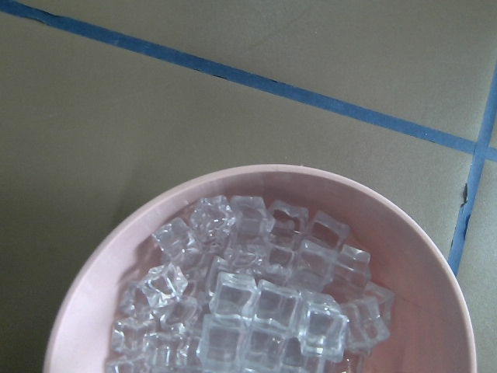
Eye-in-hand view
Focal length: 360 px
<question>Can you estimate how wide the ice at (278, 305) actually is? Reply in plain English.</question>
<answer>To fit around the ice at (278, 305), the fingers should spread 24 millimetres.</answer>
